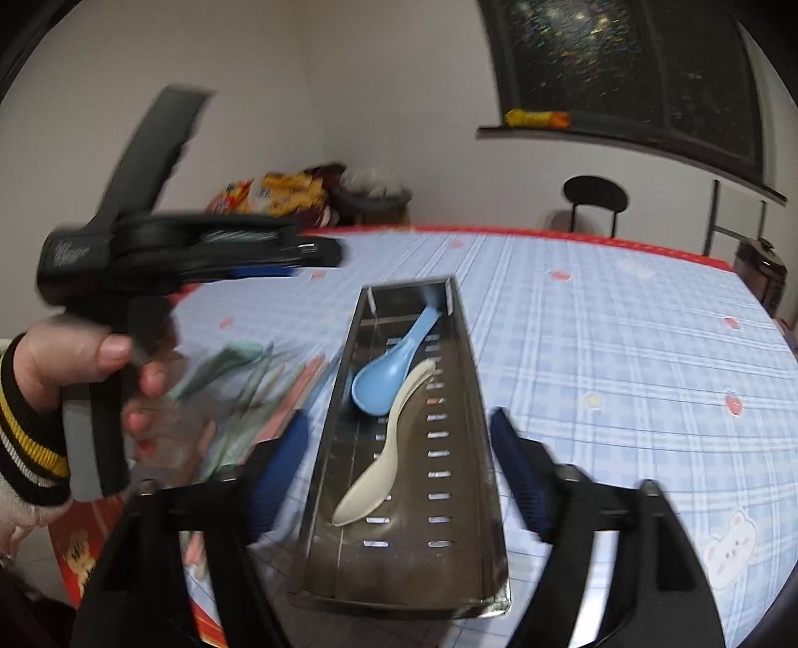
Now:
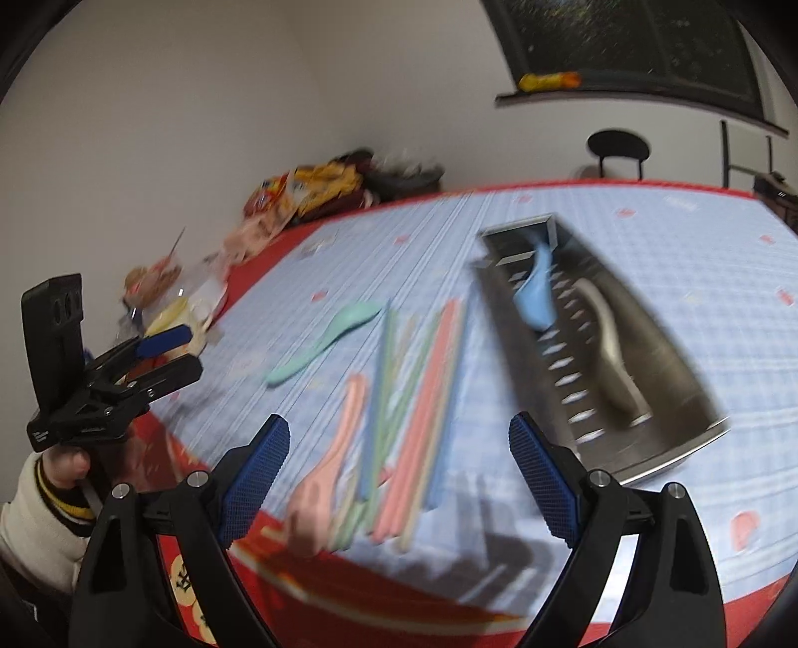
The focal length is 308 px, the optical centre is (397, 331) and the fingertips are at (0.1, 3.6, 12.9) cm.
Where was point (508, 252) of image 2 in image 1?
[395, 311]
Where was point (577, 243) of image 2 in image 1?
[461, 315]
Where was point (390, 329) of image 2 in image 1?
[260, 375]
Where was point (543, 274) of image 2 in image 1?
[409, 347]
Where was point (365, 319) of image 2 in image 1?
[248, 359]
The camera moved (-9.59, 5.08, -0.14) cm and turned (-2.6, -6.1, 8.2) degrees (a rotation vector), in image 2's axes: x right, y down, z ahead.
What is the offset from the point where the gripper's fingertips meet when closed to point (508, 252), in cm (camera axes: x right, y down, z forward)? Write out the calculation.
Match in image 1: (395, 311)
Lens distortion: too large to triangulate
Estimated depth: about 32.2 cm
Right of the camera: about 12.5 cm
Down from the camera: about -8.9 cm
Offset = (right, down, depth) - fingertips = (12.5, -8.9, 32.2) - (0.1, 3.6, 12.9) = (12.4, -12.5, 19.3) cm
Between the fingers? no
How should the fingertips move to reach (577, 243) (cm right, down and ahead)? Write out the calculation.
Match in image 1: (461, 315)
Lens distortion: too large to triangulate
Estimated depth: about 24.6 cm
Right of the camera: about 17.0 cm
Down from the camera: about -8.3 cm
Offset = (right, down, depth) - fingertips = (17.0, -8.3, 24.6) - (0.1, 3.6, 12.9) = (16.9, -11.9, 11.7) cm
Between the fingers? no
